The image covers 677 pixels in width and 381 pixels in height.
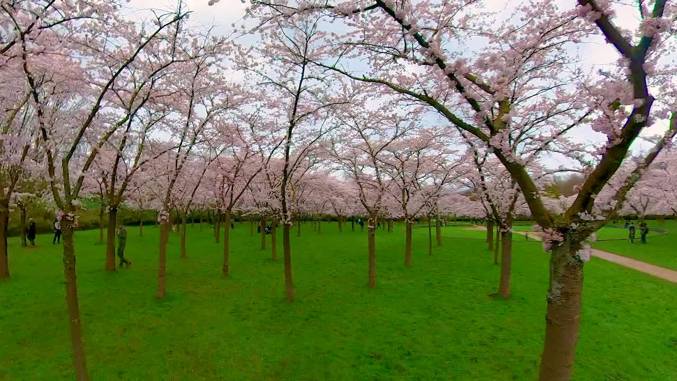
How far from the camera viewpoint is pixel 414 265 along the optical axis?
55.5ft

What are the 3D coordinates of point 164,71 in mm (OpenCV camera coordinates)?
(-4546, -3111, 8555)

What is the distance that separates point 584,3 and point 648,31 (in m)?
0.63

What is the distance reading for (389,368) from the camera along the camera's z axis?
6605 mm

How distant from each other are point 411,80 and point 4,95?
978 cm

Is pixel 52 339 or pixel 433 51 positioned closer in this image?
pixel 433 51

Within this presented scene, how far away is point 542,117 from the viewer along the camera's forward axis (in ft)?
23.6

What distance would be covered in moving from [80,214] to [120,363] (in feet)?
114

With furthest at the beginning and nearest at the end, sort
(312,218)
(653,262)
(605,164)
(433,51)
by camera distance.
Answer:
1. (312,218)
2. (653,262)
3. (433,51)
4. (605,164)

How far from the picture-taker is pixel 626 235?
34.3 metres

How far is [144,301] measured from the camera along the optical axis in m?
9.74

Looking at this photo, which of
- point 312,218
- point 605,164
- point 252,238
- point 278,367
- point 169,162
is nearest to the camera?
point 605,164

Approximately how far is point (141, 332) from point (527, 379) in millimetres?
8321

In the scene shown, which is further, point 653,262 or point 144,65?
point 653,262

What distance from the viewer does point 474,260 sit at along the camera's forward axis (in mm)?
18672

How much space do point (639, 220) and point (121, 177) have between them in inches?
2284

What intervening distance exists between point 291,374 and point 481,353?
4201mm

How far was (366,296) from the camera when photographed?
36.8 ft

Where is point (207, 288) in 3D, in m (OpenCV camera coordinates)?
(-4.60, 3.43, 11.48)

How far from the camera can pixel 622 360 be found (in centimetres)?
709

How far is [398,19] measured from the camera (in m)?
3.96

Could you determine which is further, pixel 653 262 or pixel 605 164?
pixel 653 262

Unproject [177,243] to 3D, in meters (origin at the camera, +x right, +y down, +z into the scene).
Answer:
(-11.62, 3.81, 23.73)
